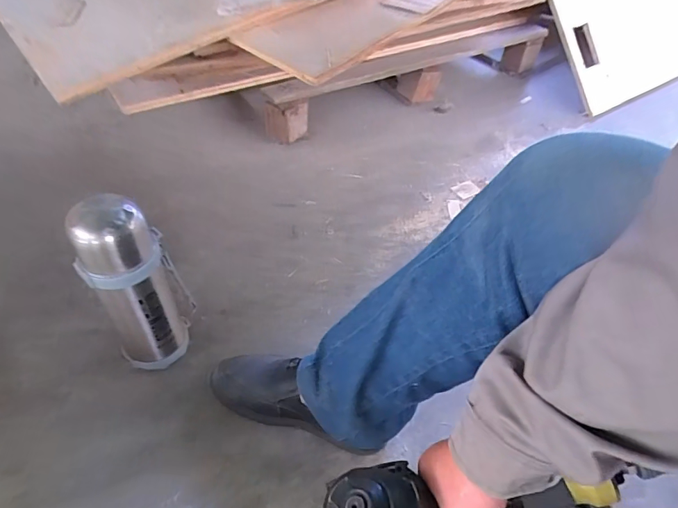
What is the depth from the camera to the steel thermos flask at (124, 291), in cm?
64.6
